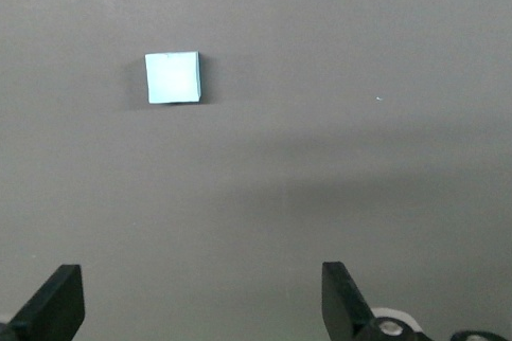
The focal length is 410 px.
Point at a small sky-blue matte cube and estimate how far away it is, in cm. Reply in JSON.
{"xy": [174, 79], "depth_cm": 50.4}
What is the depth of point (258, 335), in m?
0.643
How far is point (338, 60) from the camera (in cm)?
55.0
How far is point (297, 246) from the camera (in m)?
0.610
